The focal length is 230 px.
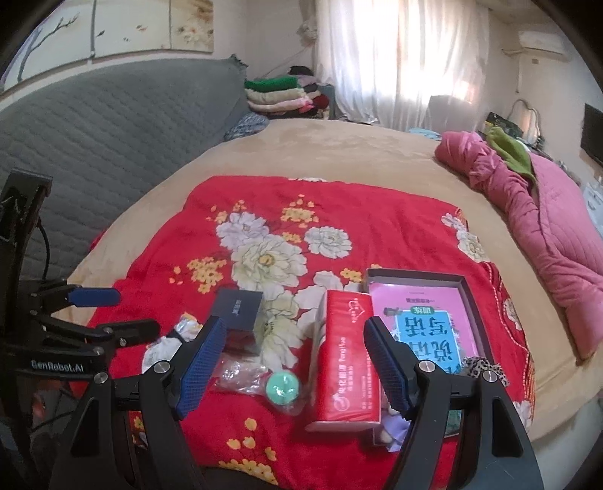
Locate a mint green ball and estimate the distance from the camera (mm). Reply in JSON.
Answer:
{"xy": [283, 388], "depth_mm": 254}

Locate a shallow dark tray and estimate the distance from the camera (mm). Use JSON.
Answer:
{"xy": [470, 297], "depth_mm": 358}

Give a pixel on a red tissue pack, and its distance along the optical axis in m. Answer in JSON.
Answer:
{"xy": [347, 357], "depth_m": 0.240}

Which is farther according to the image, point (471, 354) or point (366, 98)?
point (366, 98)

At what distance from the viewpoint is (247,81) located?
149.0 centimetres

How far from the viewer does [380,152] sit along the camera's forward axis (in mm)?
1020

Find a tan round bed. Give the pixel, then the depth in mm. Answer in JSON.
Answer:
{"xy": [339, 150], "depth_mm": 1007}

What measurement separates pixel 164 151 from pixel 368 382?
105.5 cm

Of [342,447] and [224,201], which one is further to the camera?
[224,201]

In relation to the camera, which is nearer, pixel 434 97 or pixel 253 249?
pixel 253 249

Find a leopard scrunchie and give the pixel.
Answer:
[484,368]

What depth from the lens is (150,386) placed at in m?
0.06

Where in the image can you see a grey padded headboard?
(112, 124)

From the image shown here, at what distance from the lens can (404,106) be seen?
206.3 cm

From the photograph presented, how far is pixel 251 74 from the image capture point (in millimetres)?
1855

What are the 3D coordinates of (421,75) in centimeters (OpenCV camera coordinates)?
(141.3, -206.6, 174.4)

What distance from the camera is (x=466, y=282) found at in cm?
37.8

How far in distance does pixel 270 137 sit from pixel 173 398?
1.37 m

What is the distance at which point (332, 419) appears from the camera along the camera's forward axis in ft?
0.61

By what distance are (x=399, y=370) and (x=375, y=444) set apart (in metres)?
0.22

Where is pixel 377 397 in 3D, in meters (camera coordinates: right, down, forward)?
(0.087, 0.150, 0.207)

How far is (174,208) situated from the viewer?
64.0 centimetres

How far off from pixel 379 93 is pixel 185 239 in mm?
2604
